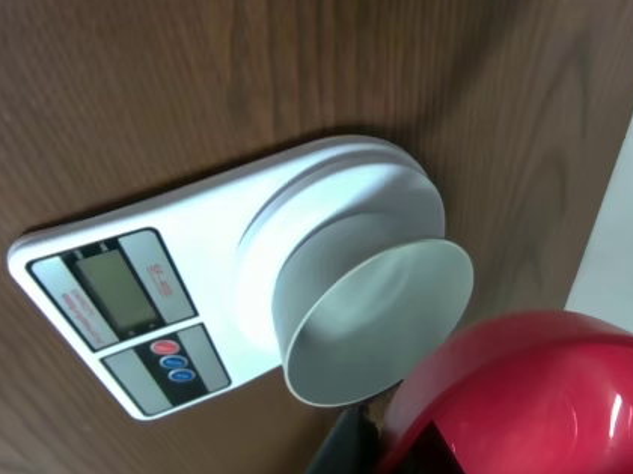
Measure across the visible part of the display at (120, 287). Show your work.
Actual size ≈ 2.1 cm
Opposite edges: (98, 301), (135, 279)
Size in the image = sqrt((135 - 98)^2 + (301 - 279)^2) = 43 px
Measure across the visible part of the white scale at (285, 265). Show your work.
Actual size ≈ 19.8 cm
Opposite edges: (80, 354), (442, 236)
Size in the image = sqrt((442 - 80)^2 + (354 - 236)^2) = 381 px
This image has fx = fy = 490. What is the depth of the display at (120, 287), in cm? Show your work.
Distance = focal length * actual size / size in the image = 490 * 2.1 / 43 = 23.9 cm
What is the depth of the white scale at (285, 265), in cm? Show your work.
Distance = focal length * actual size / size in the image = 490 * 19.8 / 381 = 25.5 cm
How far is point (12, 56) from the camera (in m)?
0.175
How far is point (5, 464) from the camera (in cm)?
28.7
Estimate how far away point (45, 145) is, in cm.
19.8
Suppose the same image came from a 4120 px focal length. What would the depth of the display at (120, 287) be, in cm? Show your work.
Distance = focal length * actual size / size in the image = 4120 * 2.1 / 43 = 201.2 cm
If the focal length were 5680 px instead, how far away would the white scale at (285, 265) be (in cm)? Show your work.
Distance = focal length * actual size / size in the image = 5680 * 19.8 / 381 = 295.2 cm
